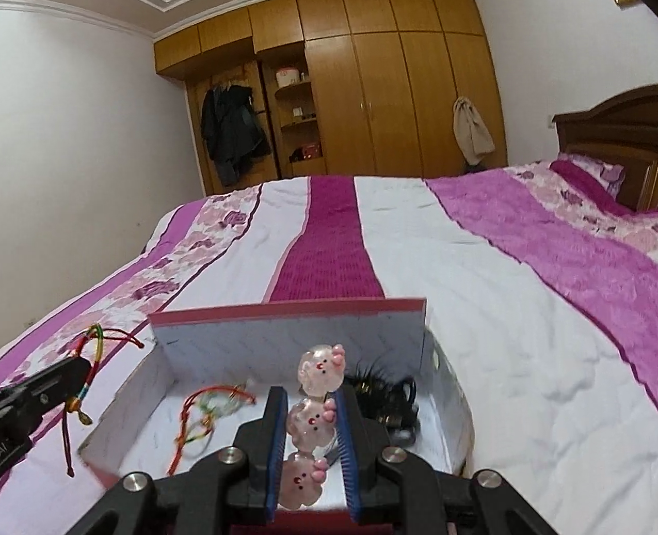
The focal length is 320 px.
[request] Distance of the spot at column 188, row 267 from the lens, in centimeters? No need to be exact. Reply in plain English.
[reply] The z-distance from the camera to the spot at column 188, row 267 is 73 centimeters.
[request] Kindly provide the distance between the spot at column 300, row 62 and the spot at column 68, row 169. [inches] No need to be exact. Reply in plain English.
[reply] A straight line from the spot at column 300, row 62 to the spot at column 68, row 169 would be 88 inches long.
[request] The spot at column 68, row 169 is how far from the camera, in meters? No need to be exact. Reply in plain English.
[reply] The camera sees the spot at column 68, row 169 at a depth of 1.43 meters.
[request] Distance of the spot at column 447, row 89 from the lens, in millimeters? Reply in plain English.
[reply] The distance between the lens and the spot at column 447, row 89 is 2223 millimeters.
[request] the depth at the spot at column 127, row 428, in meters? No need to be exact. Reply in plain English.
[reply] The camera sees the spot at column 127, row 428 at a depth of 0.22 meters.
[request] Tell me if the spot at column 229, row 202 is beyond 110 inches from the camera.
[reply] no
